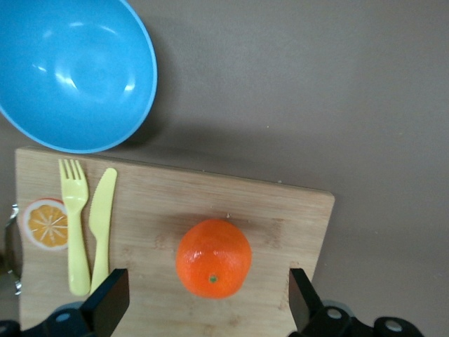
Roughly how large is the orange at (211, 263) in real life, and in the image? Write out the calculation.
True size ≈ 7.4 cm
Opposite edges: (201, 296), (226, 221)
Size in pixels = √((226 - 201)² + (296 - 221)²) = 79 px
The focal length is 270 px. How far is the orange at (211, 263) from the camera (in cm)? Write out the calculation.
Depth = focal length · true size / size in pixels = 270 · 7.4 / 79 = 25.3 cm
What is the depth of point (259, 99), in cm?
27.7
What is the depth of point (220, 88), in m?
0.272
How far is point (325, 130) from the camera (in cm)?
28.8
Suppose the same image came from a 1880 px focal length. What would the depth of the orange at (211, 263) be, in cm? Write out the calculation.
Depth = focal length · true size / size in pixels = 1880 · 7.4 / 79 = 176.1 cm
